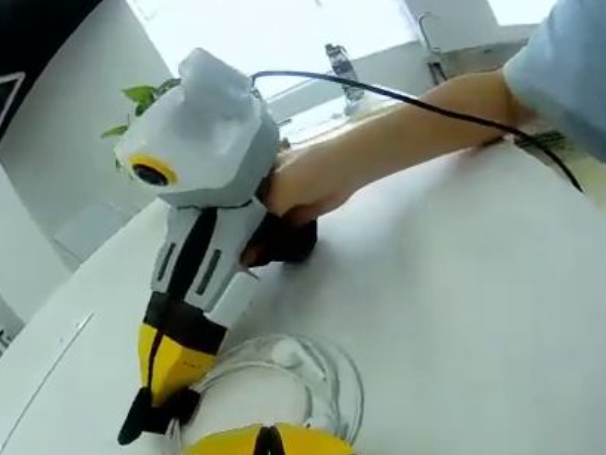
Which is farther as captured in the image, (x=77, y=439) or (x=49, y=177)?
(x=49, y=177)

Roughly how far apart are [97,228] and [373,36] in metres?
2.039

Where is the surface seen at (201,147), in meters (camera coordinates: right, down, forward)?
(-0.049, -0.041, 0.148)

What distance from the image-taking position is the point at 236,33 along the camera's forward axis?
186.9cm

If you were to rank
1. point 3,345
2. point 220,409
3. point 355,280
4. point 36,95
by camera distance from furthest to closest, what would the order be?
point 36,95
point 3,345
point 355,280
point 220,409

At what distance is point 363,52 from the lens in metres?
1.882

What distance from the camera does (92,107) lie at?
6.942 ft

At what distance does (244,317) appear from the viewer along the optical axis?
20.8 cm

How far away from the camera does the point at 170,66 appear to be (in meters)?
1.992

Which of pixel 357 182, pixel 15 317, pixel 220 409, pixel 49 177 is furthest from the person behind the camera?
pixel 49 177

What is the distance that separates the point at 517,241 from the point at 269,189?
0.157 meters

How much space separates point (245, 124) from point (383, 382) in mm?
142

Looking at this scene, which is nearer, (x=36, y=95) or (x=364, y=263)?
(x=364, y=263)

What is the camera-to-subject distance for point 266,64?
1.979m

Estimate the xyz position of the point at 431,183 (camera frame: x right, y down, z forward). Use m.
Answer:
(0.117, -0.043, 0.268)

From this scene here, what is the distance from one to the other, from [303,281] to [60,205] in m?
3.510

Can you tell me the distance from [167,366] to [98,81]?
9.118ft

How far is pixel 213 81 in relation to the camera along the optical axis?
0.144 m

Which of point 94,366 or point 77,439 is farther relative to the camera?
point 94,366

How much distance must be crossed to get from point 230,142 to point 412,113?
0.167 meters

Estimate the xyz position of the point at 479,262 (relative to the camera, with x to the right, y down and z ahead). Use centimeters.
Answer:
(10.1, 1.6, 15.8)

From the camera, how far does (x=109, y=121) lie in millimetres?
2176

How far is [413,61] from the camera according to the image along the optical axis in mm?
1869
